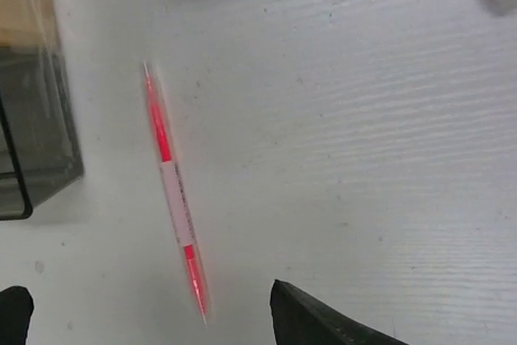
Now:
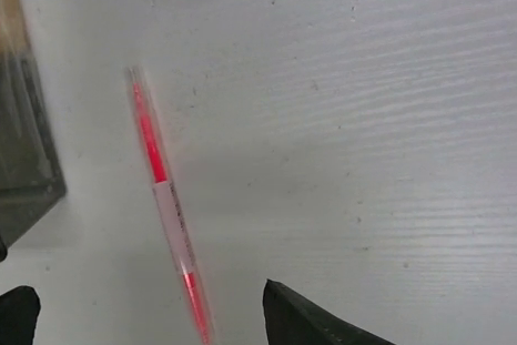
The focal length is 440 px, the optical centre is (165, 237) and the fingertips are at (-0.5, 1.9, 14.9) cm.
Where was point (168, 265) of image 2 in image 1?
[171, 237]
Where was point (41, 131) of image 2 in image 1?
[65, 116]
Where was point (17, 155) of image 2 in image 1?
[45, 133]
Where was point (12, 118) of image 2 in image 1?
[43, 101]
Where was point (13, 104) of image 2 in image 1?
[44, 89]
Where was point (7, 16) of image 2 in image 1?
[43, 17]
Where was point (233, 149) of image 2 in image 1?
[230, 133]
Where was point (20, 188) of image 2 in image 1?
[43, 169]
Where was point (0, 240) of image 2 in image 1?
[28, 199]
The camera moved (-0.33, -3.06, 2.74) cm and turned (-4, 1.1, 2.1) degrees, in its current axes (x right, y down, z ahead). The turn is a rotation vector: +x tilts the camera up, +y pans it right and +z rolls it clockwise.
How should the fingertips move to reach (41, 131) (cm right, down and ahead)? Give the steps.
Match in image 1: (65, 116)
Lens distortion: small
With the camera's turn undone = (65, 116) rotated by (4, -1.1, -2.1) degrees = (49, 86)
Parallax in y = 86 - 131 = -45 px
Pixels from centre = 86 - 237 = -151 px
Depth = (focal length · move down - pixels from centre · move ahead) / parallax = (440 · (-3.06) - (-151) · 2.74) / (-45) = (-1346.4 - (-413.74)) / (-45) = -932.66 / (-45) = 20.7 cm
Right of the camera = (x - centre x) · depth / focal length = (41 - 165) · 20.7 / 440 = -5.8 cm
Down from the camera = (y - centre y) · depth / focal length = (131 - 237) · 20.7 / 440 = -5.0 cm
Offset = (right, down, depth) - fingertips = (-5.8, -5.0, 20.7) - (-0.5, 1.9, 14.9) = (-5.3, -6.9, 5.8) cm
Would closing now pinch that exact spot? no
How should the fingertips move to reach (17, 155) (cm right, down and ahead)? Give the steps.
Match in image 1: (45, 133)
Lens distortion: small
With the camera's turn undone = (45, 133) rotated by (4, -1.1, -2.1) degrees = (29, 104)
Parallax in y = 104 - 155 = -51 px
Pixels from centre = 104 - 237 = -133 px
Depth = (focal length · move down - pixels from centre · move ahead) / parallax = (440 · (-3.06) - (-133) · 2.74) / (-51) = (-1346.4 - (-364.42)) / (-51) = -981.98 / (-51) = 19.3 cm
Right of the camera = (x - centre x) · depth / focal length = (17 - 165) · 19.3 / 440 = -6.5 cm
Down from the camera = (y - centre y) · depth / focal length = (155 - 237) · 19.3 / 440 = -3.6 cm
Offset = (right, down, depth) - fingertips = (-6.5, -3.6, 19.3) - (-0.5, 1.9, 14.9) = (-6.0, -5.5, 4.4) cm
Would closing now pinch that exact spot? no
